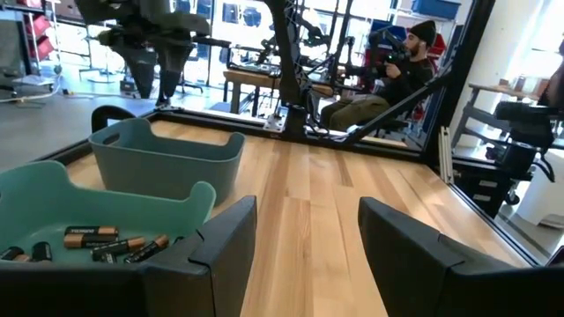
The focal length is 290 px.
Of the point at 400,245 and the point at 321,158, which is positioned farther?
the point at 321,158

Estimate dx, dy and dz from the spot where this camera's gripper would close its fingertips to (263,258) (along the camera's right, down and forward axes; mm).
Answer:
(-35, 95, 226)

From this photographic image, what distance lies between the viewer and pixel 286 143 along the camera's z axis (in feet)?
2.418

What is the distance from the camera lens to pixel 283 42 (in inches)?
23.78

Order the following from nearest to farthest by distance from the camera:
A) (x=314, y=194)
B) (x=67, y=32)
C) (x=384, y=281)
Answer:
(x=384, y=281) → (x=314, y=194) → (x=67, y=32)

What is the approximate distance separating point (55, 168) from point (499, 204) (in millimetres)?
971

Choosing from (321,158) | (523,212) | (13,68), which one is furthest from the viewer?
(13,68)

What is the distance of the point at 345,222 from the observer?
435 millimetres

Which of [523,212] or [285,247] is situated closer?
[285,247]

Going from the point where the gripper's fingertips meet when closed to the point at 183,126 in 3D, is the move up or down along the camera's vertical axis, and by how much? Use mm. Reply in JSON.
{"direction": "up", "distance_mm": 112}

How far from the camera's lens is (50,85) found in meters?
3.365

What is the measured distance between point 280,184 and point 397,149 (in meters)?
0.427

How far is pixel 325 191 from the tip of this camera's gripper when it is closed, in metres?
0.420

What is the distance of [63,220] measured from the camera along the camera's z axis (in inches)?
12.62

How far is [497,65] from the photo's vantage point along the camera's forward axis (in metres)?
2.746

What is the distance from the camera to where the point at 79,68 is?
3.727m

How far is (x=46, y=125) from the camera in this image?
2.557 metres

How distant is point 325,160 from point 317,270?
1.204ft

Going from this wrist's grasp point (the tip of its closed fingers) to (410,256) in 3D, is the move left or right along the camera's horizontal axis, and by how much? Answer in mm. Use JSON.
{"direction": "right", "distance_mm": 21}

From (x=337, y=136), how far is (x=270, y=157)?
0.238 m

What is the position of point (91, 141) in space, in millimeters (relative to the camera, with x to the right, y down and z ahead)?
(-250, -27, 367)

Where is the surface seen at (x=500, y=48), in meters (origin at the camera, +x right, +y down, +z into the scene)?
(2.070, -1.080, 2.695)

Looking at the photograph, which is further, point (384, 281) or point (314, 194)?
point (314, 194)

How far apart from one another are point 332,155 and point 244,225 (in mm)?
642

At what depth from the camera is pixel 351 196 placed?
0.516 metres

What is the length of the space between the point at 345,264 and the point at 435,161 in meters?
0.536

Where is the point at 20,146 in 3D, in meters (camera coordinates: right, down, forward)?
(-1.995, -0.115, 2.138)
